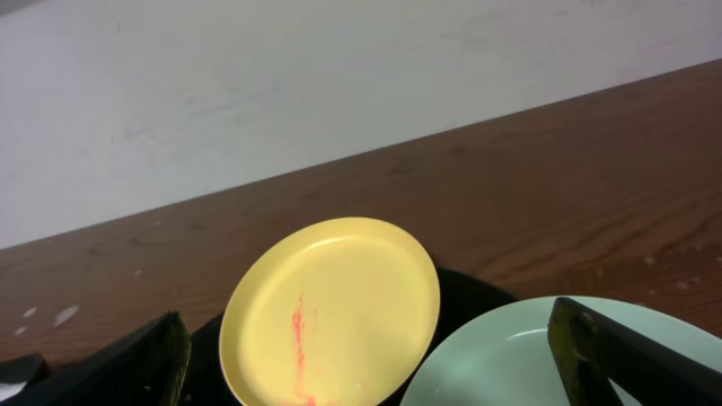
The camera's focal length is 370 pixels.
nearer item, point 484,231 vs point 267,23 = point 484,231
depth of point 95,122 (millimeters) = 577
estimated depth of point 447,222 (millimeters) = 399
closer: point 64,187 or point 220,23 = point 220,23
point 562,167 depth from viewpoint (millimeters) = 430
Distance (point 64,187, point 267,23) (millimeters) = 474
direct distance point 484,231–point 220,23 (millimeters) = 441
